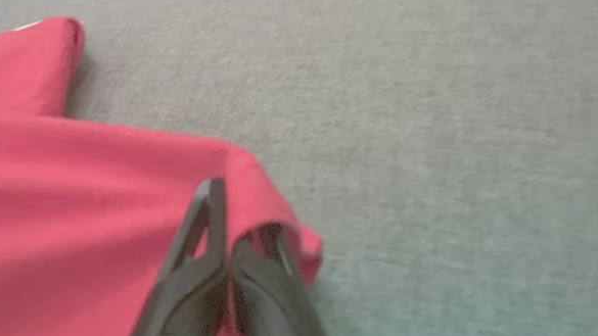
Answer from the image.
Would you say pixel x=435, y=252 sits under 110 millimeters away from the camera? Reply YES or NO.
NO.
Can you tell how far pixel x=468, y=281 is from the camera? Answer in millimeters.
137 millimeters.
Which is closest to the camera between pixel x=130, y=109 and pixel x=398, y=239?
Pixel x=398, y=239.
